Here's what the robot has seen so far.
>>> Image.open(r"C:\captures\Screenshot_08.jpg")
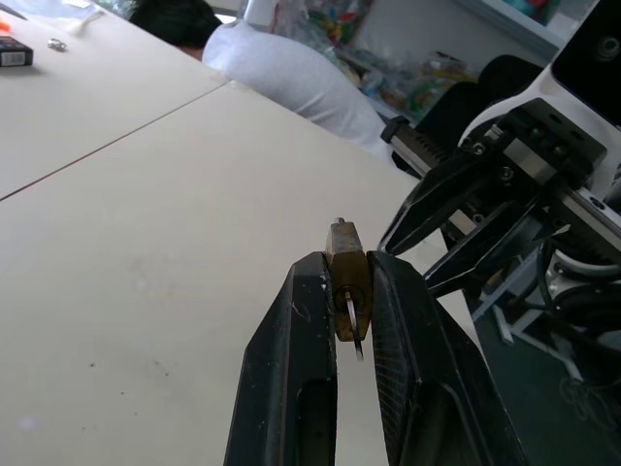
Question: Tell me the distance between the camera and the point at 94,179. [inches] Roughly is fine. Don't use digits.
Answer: Eleven inches

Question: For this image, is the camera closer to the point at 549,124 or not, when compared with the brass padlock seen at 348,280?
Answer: No

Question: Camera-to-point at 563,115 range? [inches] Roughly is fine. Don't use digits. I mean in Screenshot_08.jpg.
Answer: Six inches

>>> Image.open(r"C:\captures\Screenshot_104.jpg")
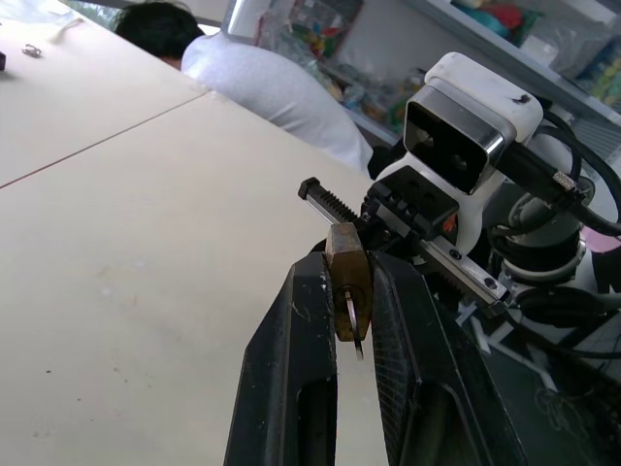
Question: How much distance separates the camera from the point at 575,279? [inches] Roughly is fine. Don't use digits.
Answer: Twelve inches

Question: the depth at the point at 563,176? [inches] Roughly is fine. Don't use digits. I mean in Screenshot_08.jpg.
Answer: Five inches

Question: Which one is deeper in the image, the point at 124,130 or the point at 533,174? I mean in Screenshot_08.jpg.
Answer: The point at 124,130

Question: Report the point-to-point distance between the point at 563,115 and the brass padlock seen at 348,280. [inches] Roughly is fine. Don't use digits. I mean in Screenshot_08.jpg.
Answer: Five inches

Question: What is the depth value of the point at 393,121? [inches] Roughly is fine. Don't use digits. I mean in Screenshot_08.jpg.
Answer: Seven inches

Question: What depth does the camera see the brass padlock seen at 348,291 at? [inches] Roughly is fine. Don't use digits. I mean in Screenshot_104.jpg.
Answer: Four inches

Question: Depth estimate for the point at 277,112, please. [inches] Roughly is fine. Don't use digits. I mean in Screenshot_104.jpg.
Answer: Twenty-nine inches

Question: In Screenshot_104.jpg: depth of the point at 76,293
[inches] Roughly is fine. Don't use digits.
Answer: Nine inches

